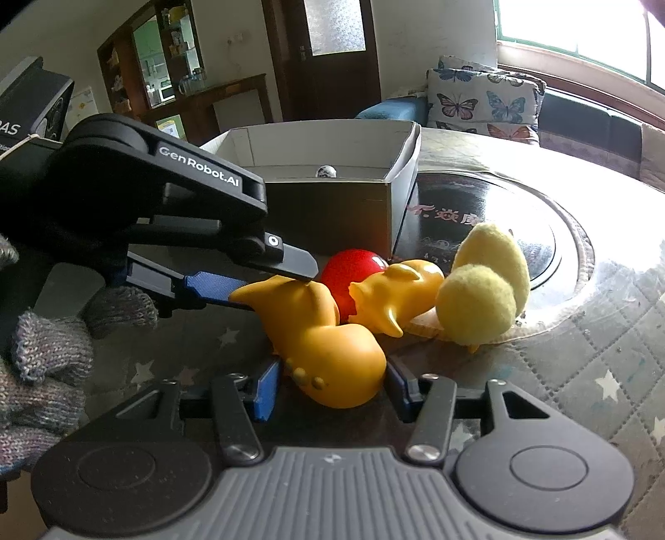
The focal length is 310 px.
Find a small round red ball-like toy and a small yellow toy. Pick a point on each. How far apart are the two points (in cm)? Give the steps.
Small round red ball-like toy: at (347, 267), depth ≈ 21.0 cm
Small yellow toy: at (395, 295), depth ≈ 16.8 cm
Gap in the image plane ≈ 3.0 cm
Depth gap = 21.0 - 16.8 = 4.2 cm
Distance = √(gap in the image plane² + depth gap²) = √(3.0² + 4.2²) = 5.2 cm
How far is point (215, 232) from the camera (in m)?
0.123
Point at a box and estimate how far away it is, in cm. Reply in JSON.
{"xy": [324, 216], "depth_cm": 23.8}
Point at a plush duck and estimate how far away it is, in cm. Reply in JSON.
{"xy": [483, 293], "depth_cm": 14.7}
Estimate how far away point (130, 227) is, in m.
0.104
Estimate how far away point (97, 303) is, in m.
0.101
